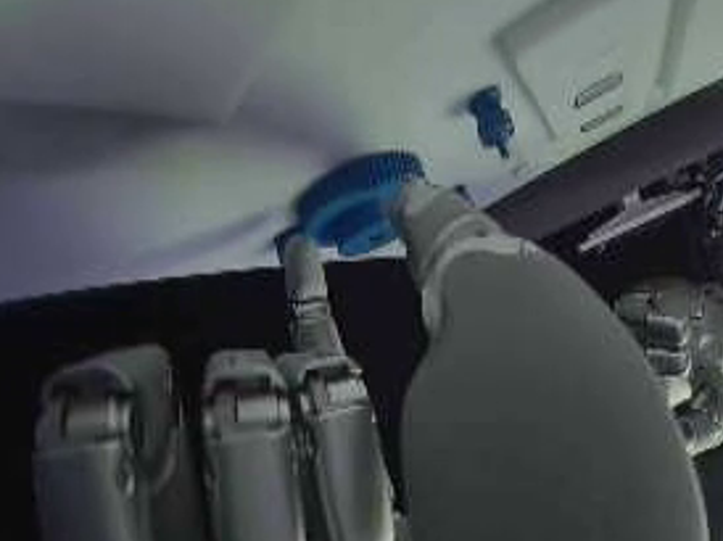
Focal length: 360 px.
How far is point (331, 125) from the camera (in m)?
0.106
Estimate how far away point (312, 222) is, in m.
0.144
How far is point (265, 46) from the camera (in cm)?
6.4
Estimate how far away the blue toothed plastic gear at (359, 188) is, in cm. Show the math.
Physical size ≈ 3.9 cm
Endpoints: (332, 244), (377, 154)
Size in the image = √((377 − 332)² + (244 − 154)²) = 101 px
Distance = focal length × physical size / size in the image = 360 × 3.9 / 101 = 13.9 cm
